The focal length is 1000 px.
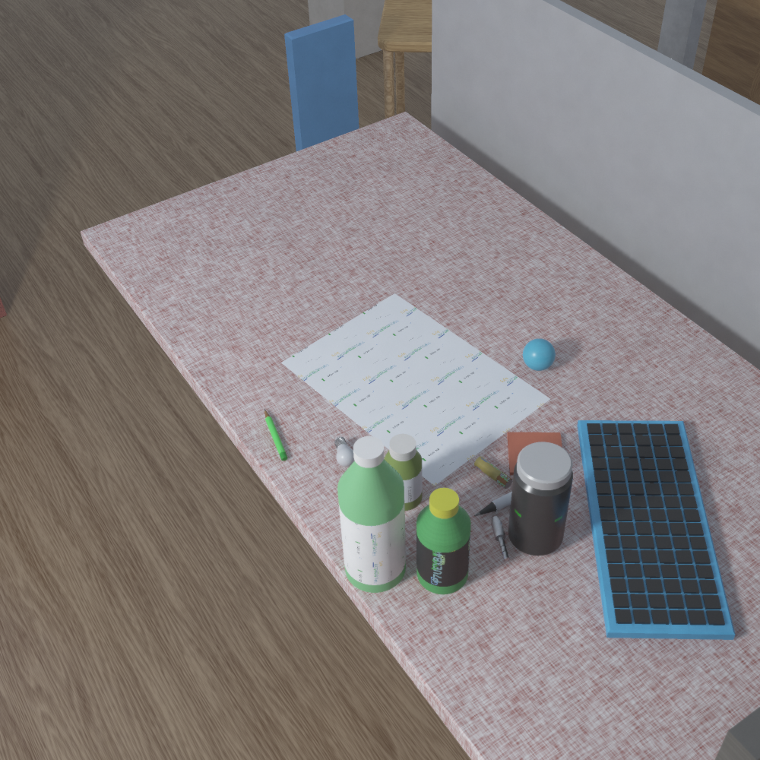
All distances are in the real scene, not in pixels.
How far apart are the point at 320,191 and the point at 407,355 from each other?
0.421 meters

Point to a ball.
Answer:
[539, 354]

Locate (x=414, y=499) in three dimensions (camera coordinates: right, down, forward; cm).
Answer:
(4.0, 13.9, 116.8)

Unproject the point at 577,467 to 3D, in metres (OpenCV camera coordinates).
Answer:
(0.239, 0.105, 1.216)

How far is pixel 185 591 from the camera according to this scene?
2027 millimetres

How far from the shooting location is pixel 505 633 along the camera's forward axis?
1057mm

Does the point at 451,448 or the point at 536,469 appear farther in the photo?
the point at 451,448

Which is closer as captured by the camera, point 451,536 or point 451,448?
point 451,536

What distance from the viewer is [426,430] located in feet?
4.153

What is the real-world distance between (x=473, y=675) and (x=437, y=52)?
1.161 m

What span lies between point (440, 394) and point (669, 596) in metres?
0.398

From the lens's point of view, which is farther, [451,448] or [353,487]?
[451,448]

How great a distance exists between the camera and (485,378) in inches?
52.30

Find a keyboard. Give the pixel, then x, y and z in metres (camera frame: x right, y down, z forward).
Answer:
(651, 533), at (0.304, 0.171, 1.122)

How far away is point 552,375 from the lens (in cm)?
132.9

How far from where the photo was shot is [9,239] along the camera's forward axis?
2.902 m

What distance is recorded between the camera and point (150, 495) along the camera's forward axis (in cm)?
220.7

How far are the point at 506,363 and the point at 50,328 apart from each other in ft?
5.365

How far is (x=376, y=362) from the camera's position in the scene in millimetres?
1356
